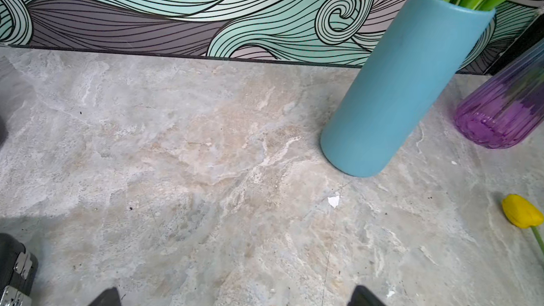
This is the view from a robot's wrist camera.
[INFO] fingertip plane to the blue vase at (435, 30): 8 in
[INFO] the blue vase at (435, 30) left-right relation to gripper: right
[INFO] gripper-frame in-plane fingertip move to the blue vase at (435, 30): 7 in to the right, then 3 in up
